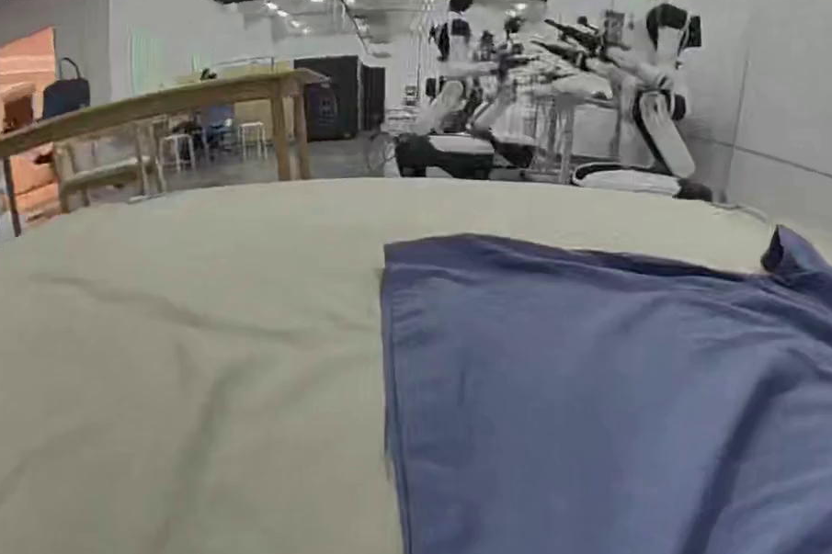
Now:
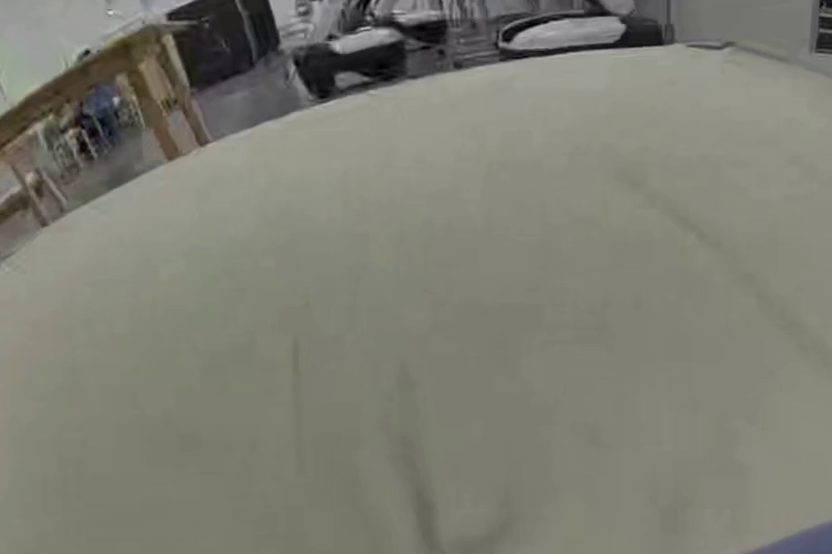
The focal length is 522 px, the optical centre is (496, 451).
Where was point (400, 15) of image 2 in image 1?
[496, 131]
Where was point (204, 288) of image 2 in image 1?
[354, 235]
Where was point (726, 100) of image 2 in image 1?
[696, 230]
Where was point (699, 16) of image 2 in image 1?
[746, 191]
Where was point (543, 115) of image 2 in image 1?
[571, 215]
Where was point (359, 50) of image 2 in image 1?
[454, 151]
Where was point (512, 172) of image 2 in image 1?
[539, 232]
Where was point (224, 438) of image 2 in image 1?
[371, 275]
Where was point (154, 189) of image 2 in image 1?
[298, 191]
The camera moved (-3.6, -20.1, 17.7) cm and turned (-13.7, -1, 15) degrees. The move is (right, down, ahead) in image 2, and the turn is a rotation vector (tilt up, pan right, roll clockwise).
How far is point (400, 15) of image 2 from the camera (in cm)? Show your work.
In image 1: (496, 131)
Lens distortion: too large to triangulate
Depth ≈ 322.5 cm
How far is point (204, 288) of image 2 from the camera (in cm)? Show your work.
In image 1: (354, 235)
Lens distortion: too large to triangulate
Depth ≈ 27.8 cm
